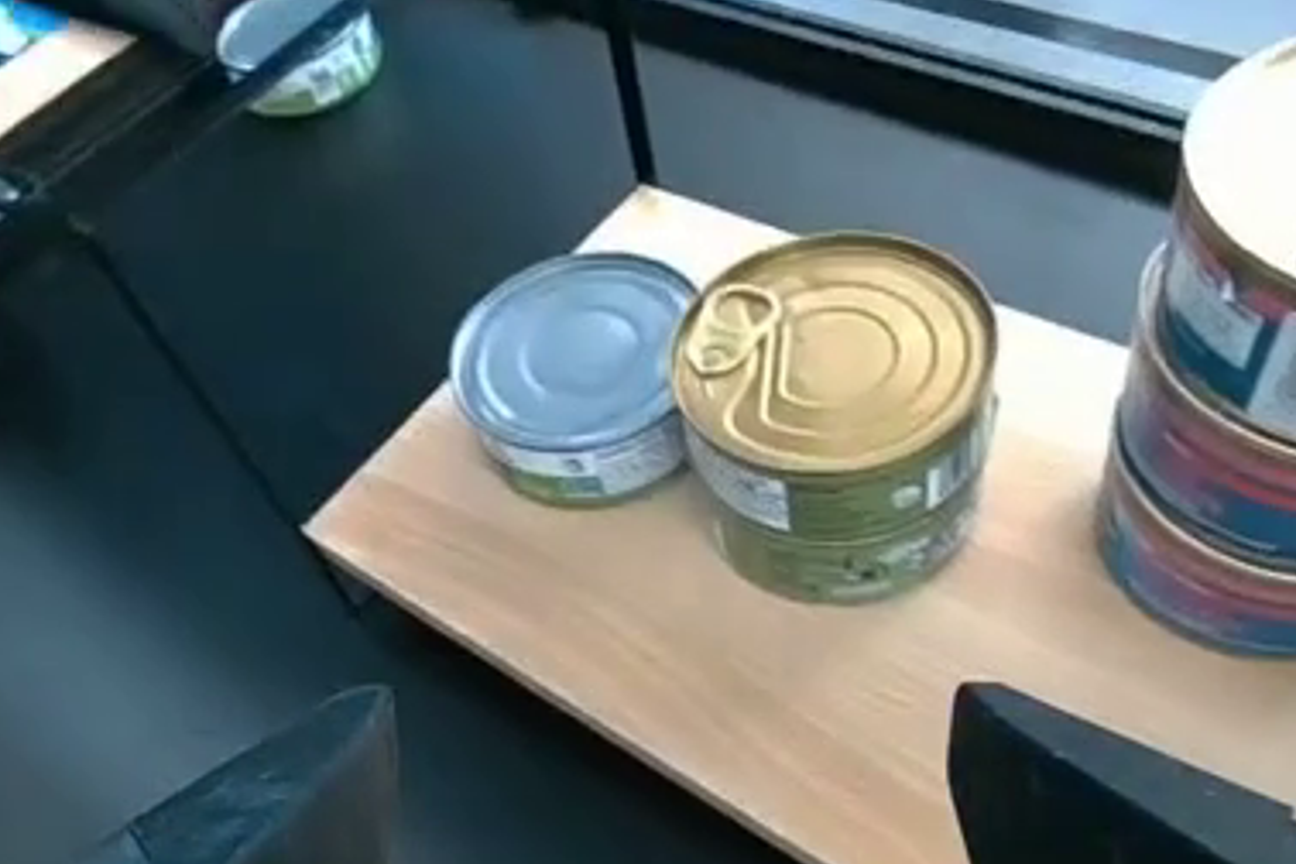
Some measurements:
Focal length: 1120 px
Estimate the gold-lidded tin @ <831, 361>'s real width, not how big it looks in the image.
79 millimeters

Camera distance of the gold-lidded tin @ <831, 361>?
288 millimeters

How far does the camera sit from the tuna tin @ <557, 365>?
355 millimeters

